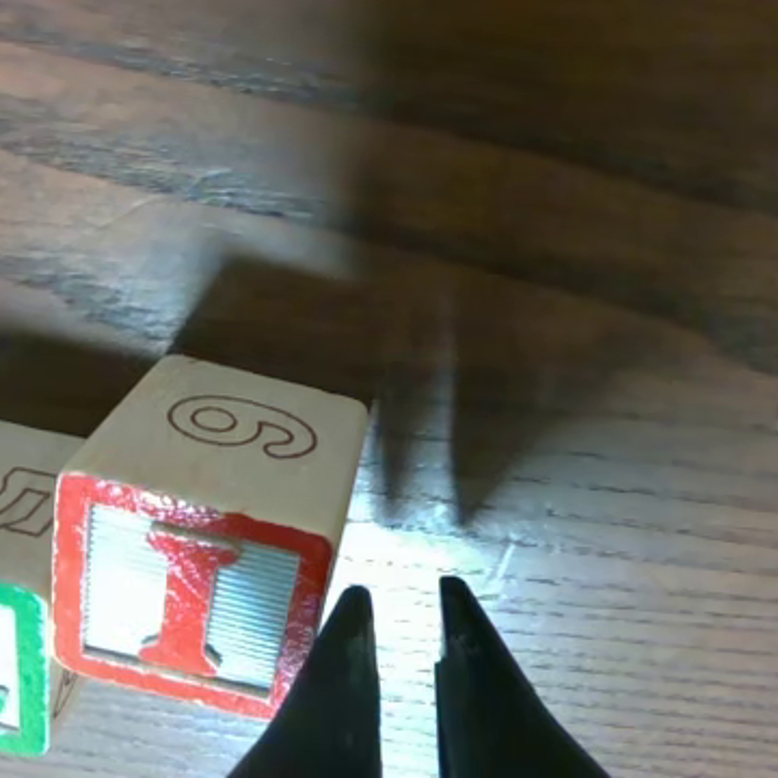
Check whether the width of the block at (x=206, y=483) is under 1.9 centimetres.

no

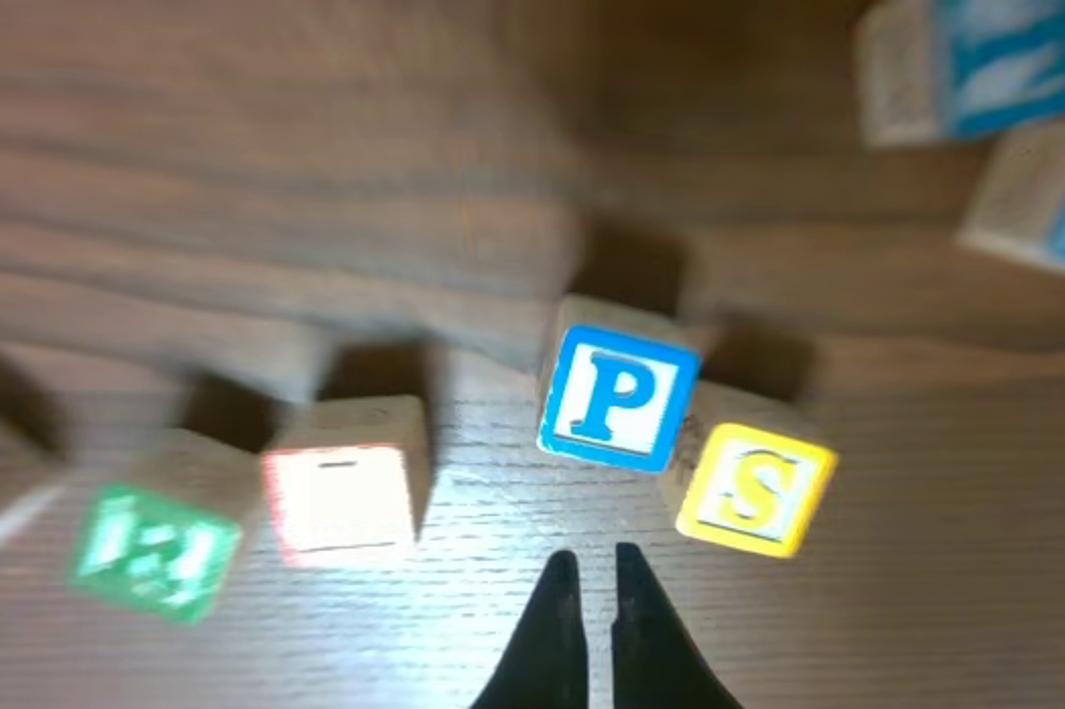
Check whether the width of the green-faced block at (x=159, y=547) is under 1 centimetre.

no

